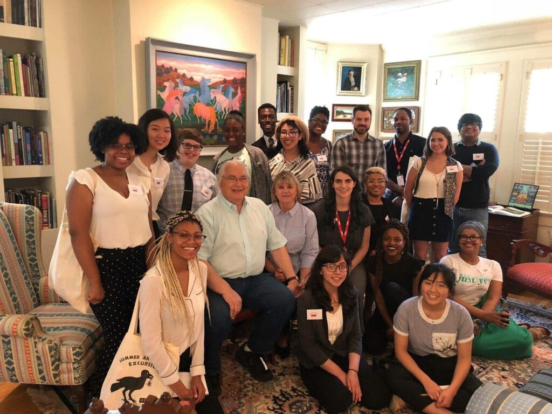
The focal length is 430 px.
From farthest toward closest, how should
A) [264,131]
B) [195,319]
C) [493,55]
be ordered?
[493,55] → [264,131] → [195,319]

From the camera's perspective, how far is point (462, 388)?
2.34m

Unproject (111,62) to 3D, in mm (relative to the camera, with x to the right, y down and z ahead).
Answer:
(-1473, -1295, 3811)

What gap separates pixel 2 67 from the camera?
3207 mm

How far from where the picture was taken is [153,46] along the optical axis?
144 inches

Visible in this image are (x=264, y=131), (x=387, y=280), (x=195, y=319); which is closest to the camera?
(x=195, y=319)

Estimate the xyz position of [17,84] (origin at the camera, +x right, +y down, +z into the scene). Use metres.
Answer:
(-2.00, -0.95, 3.29)

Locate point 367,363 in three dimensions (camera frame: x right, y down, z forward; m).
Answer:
(0.56, 0.96, 2.62)

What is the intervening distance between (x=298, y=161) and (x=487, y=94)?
10.5 feet

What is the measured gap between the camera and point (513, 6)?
4230mm

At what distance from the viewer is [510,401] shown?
6.33 feet

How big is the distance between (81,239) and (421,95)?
520 cm

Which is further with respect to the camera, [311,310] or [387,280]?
[387,280]

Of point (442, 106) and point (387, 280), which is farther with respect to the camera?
point (442, 106)

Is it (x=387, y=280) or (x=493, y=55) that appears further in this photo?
(x=493, y=55)

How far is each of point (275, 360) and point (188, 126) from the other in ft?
7.60

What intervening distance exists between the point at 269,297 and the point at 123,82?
2.40 m

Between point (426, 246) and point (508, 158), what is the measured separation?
7.69ft

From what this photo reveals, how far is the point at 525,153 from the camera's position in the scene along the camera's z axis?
502cm

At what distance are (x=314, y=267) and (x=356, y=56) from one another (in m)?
4.62

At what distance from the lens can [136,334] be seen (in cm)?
196

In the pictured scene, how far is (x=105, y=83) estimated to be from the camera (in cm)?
379

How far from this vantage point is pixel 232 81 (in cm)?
436
